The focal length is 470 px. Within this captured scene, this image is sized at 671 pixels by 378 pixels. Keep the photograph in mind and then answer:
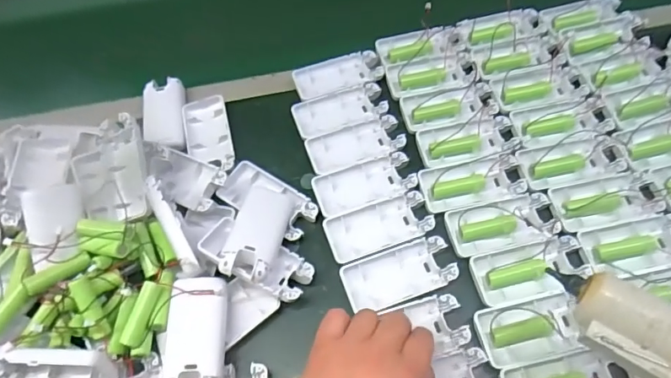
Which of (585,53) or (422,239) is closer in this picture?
(422,239)

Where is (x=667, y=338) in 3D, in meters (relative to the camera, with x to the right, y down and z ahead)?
(0.196, 0.089, 0.279)

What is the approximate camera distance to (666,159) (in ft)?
1.46

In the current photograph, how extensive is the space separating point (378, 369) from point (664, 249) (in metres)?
0.29

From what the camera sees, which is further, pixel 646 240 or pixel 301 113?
pixel 301 113

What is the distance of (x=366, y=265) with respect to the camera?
0.41 metres

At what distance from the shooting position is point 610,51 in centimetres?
52.5

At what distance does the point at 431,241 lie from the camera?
415mm

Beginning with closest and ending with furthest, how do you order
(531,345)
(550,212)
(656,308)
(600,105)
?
(656,308), (531,345), (550,212), (600,105)

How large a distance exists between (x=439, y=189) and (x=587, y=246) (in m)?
0.14

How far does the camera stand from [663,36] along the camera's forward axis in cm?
51.1

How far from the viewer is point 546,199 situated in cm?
42.8

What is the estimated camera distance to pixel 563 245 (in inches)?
16.14

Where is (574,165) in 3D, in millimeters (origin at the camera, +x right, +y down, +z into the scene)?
(229, -22, 452)

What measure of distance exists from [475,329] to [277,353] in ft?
0.54

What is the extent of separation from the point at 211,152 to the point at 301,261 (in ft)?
0.51

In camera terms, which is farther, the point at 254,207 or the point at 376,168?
the point at 376,168

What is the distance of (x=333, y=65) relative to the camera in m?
0.52

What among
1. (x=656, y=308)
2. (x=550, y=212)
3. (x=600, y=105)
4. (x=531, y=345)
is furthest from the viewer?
(x=600, y=105)

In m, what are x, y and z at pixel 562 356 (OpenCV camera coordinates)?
(0.173, 0.127, 0.358)

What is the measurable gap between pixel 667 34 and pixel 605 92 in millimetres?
104

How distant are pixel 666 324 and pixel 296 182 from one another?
31.1 centimetres

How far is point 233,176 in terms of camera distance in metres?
0.46
